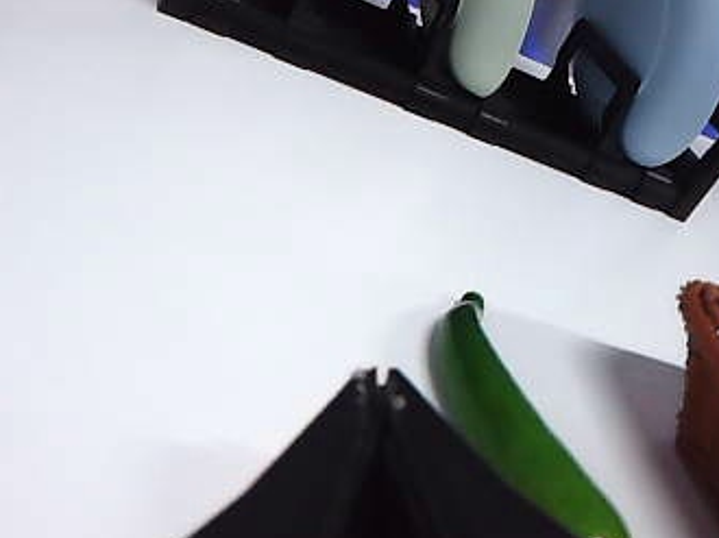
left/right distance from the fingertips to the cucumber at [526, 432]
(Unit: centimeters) Around 5.3 centimeters right.
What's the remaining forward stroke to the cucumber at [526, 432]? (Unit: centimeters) 18.8 centimeters or so.
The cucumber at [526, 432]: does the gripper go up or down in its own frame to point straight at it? Shift down.
